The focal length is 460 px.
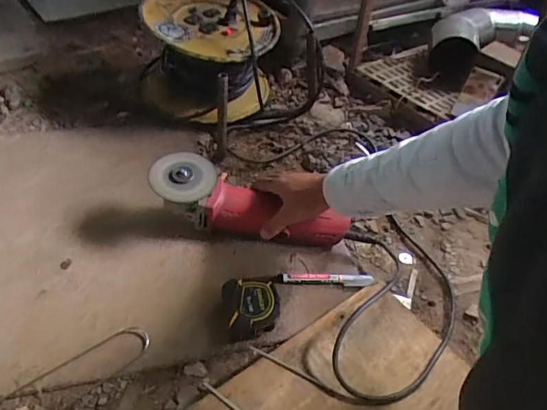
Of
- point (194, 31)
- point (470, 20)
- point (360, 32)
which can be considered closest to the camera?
point (194, 31)

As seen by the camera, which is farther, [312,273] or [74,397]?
[312,273]

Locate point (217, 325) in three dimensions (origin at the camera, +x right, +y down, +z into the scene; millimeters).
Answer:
(-73, 157, 597)

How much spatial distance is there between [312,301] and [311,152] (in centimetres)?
34.8

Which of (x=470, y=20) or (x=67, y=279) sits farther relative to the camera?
(x=470, y=20)

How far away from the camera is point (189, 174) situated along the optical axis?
652 millimetres

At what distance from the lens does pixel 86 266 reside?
637mm

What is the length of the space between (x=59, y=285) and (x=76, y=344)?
84 mm

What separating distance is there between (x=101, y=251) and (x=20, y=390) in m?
0.20

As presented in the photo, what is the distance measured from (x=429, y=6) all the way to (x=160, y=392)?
4.391 ft

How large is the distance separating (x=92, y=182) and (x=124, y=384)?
0.36 meters

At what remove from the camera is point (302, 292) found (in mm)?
652

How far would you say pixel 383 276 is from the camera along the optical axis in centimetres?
70.3

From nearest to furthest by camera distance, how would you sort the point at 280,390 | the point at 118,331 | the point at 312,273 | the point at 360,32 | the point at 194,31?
the point at 280,390 < the point at 118,331 < the point at 312,273 < the point at 194,31 < the point at 360,32

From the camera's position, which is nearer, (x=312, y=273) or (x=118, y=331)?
(x=118, y=331)

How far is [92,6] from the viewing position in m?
0.72

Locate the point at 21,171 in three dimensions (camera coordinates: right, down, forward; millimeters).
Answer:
(-410, -55, 745)

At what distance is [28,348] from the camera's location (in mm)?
554

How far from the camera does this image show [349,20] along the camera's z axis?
1208 millimetres

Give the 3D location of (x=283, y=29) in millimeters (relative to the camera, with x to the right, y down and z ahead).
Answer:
(19, -326, 855)

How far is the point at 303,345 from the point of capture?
22.60 inches

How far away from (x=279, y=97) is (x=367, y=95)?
0.20 metres

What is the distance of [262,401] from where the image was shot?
517 millimetres
